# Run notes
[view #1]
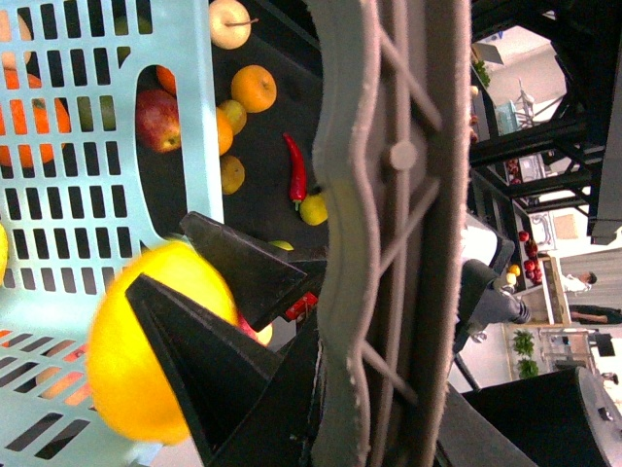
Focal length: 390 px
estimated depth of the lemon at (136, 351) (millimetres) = 134
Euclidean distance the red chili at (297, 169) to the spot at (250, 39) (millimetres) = 265
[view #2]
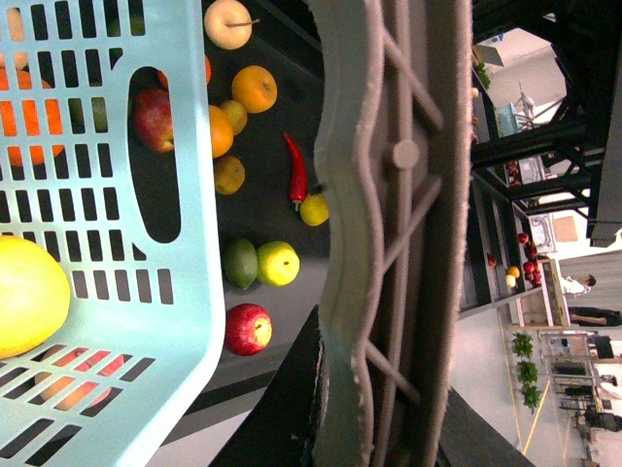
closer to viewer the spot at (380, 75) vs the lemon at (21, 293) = spot at (380, 75)
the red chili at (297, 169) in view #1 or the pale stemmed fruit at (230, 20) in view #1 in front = pale stemmed fruit
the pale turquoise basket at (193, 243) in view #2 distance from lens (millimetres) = 225
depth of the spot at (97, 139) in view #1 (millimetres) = 241
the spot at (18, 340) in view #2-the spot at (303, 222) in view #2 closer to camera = spot at (18, 340) in view #2
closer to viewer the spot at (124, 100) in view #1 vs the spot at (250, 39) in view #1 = spot at (124, 100) in view #1
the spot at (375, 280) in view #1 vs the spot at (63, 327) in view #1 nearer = spot at (375, 280) in view #1
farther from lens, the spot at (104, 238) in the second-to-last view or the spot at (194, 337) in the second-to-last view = spot at (104, 238) in the second-to-last view
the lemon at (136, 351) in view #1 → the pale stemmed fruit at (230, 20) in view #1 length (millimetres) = 638
